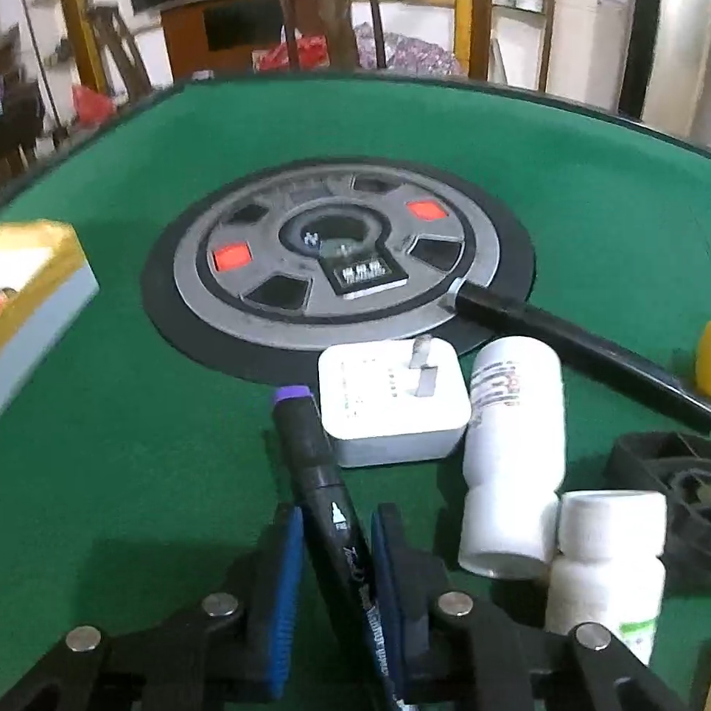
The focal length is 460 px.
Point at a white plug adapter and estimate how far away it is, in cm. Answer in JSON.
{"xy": [392, 405], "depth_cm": 14.2}
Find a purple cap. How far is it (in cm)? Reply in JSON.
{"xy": [293, 395], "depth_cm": 13.9}
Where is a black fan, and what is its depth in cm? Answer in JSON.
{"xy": [698, 497], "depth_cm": 10.1}
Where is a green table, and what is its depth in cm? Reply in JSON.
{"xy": [82, 431], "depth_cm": 17.3}
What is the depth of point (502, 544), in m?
0.110
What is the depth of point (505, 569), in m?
0.118
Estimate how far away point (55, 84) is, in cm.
198.5
